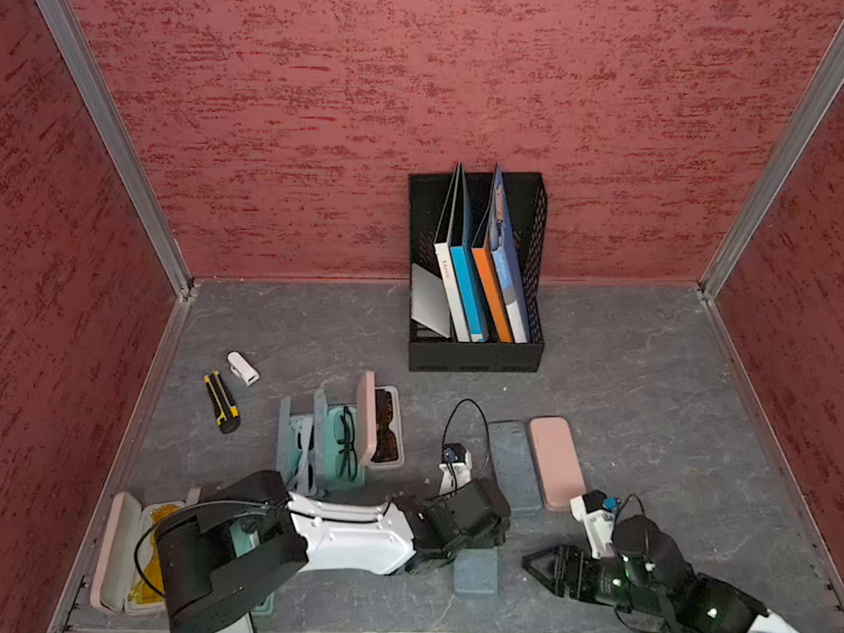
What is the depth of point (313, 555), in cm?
48.4
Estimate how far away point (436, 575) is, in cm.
84.0
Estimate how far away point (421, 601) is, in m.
0.820
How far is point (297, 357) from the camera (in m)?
1.104
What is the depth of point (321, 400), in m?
0.951
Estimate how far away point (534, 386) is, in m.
1.067
